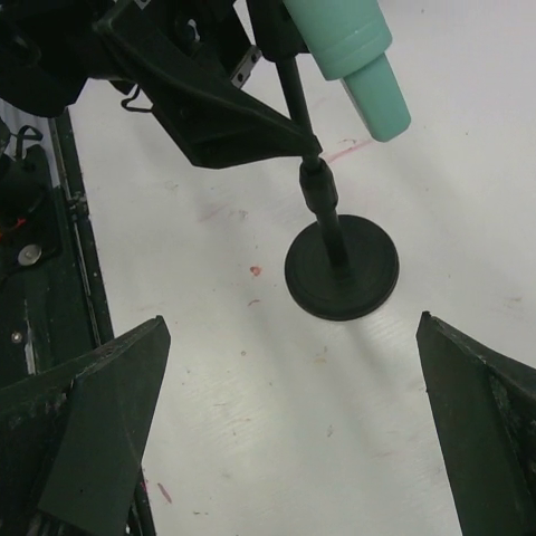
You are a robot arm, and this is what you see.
(1) Camera distance of the teal-green microphone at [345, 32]?
(1) 3.5 in
(2) 6.6 in
(3) 1.9 in
Solution: (2) 6.6 in
(2) Which way is the teal-green microphone from the gripper, left or right?
(1) left
(2) right
Solution: (2) right
